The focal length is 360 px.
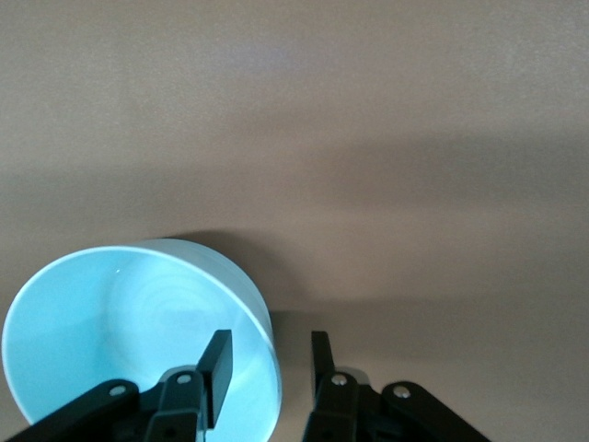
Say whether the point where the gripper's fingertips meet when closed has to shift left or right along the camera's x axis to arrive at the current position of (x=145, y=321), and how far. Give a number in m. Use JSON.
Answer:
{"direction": "left", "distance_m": 0.070}

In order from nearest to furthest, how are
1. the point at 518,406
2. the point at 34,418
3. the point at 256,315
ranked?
the point at 256,315 → the point at 34,418 → the point at 518,406

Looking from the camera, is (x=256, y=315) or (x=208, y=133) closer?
(x=256, y=315)

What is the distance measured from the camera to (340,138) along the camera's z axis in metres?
0.16

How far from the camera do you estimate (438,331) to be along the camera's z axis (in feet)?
0.58

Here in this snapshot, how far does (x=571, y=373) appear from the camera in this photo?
0.575ft

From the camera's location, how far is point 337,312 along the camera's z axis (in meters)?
0.18

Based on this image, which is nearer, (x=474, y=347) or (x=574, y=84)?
(x=574, y=84)

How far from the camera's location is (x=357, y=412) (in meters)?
0.10

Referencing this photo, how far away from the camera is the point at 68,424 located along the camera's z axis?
0.10 m

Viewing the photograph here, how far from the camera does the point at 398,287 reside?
17.2 cm

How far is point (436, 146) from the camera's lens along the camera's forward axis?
0.15m

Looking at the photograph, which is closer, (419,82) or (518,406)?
(419,82)

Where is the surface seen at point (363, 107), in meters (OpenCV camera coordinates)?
(0.028, -0.049, 0.152)

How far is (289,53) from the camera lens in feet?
0.49

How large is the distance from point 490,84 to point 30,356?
0.760 ft

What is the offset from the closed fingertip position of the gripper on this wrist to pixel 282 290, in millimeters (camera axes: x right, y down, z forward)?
(4, -26, 14)

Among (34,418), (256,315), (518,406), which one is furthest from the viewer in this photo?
(518,406)

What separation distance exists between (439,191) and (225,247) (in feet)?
0.34

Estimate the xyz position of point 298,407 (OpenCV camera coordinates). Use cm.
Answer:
(0.1, 10.3, 19.7)

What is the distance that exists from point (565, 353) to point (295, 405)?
0.457 ft

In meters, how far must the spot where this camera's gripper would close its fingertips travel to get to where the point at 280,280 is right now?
0.03

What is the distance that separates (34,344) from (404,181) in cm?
18.2

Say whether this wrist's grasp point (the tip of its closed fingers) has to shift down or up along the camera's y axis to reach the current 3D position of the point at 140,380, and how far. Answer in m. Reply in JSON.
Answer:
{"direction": "down", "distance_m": 0.028}

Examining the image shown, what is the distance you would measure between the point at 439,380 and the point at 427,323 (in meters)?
0.03

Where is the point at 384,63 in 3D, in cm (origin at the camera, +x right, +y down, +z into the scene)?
(3.6, -6.5, 14.6)
